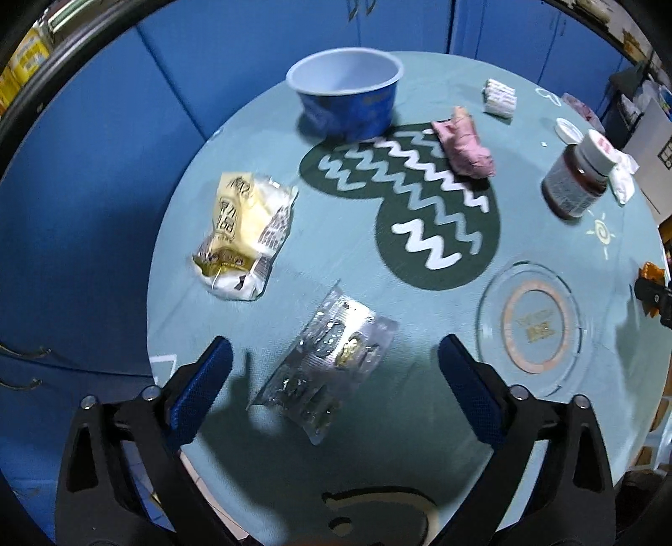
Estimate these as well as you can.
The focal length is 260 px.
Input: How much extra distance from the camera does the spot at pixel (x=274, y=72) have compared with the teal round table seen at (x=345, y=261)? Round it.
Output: approximately 13 centimetres
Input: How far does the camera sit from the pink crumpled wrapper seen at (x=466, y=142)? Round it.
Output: approximately 14 centimetres
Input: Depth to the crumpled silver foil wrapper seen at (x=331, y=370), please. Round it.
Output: approximately 13 centimetres
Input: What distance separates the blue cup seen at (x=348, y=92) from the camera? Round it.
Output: approximately 13 centimetres
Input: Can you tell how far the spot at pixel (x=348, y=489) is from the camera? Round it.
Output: approximately 10 centimetres
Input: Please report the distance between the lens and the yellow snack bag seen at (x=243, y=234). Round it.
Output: approximately 14 centimetres
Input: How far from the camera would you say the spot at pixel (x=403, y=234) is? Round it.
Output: approximately 15 centimetres
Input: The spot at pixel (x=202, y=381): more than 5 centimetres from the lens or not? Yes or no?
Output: yes
